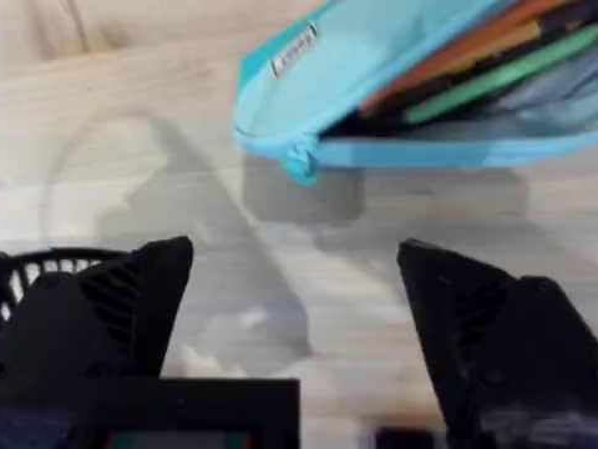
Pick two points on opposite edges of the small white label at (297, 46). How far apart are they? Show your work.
Real size ~ 3.2 cm
Edges: (273, 70), (315, 30)
Size in the image = sqrt((315 - 273)**2 + (70 - 30)**2) = 58 px
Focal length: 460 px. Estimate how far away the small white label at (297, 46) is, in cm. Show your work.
Distance from the camera = focal length * real size / size in the image = 460 * 3.2 / 58 = 25.4 cm
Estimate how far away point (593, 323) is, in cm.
31.7
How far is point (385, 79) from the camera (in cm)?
20.1
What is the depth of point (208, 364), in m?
0.40
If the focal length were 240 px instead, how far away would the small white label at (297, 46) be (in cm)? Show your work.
Distance from the camera = focal length * real size / size in the image = 240 * 3.2 / 58 = 13.2 cm
